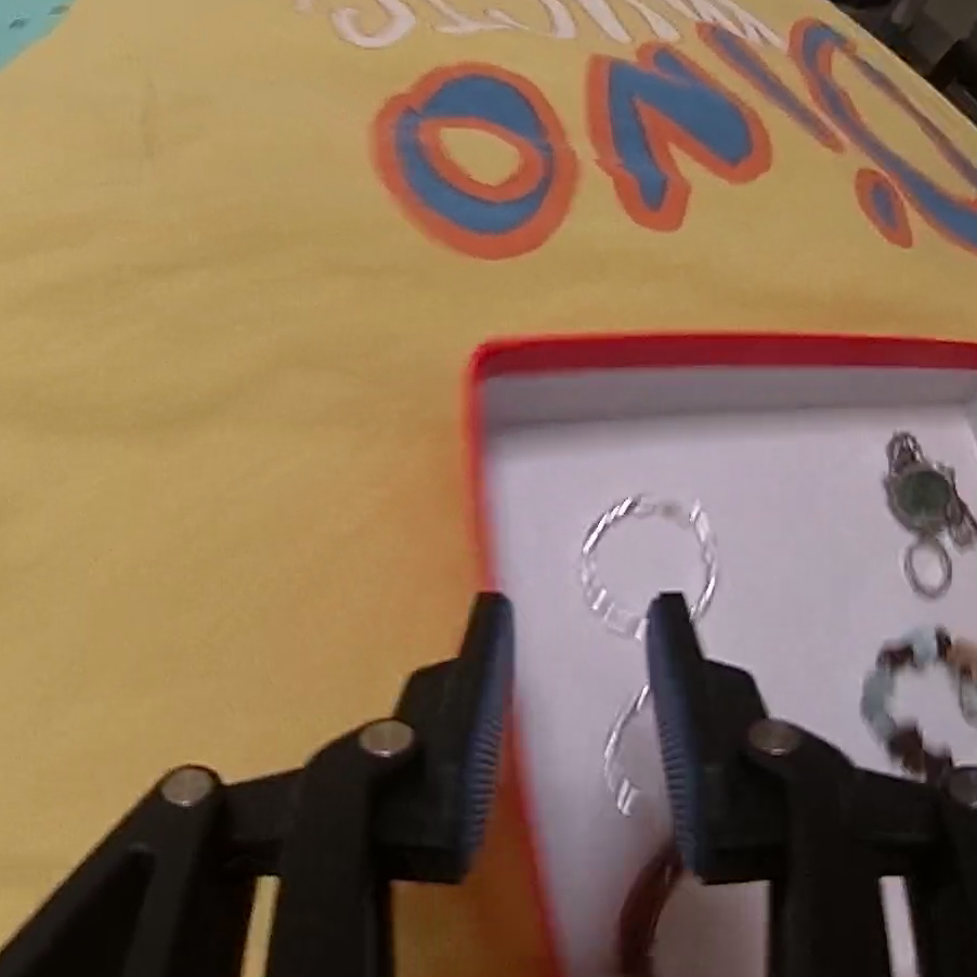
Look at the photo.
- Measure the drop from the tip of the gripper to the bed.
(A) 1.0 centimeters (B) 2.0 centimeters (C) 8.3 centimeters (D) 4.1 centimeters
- D
